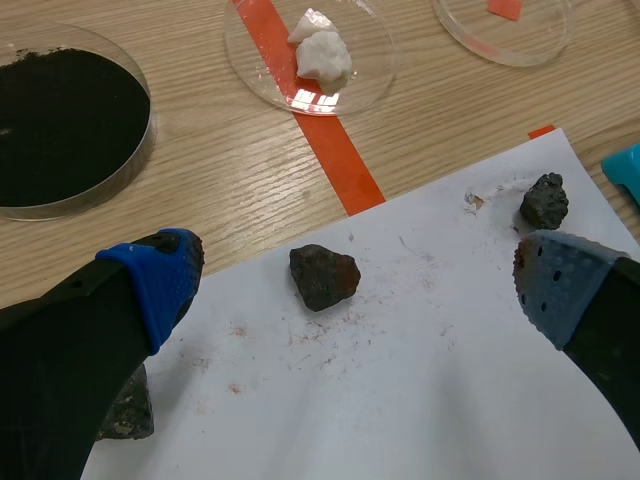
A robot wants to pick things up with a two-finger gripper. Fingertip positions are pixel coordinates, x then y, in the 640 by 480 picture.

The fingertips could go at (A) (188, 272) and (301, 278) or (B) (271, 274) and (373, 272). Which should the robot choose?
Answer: B

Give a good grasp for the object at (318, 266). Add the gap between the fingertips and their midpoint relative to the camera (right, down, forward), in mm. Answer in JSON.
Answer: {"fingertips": [[266, 243], [372, 313]], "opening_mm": 52, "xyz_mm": [-2, 13, 160]}

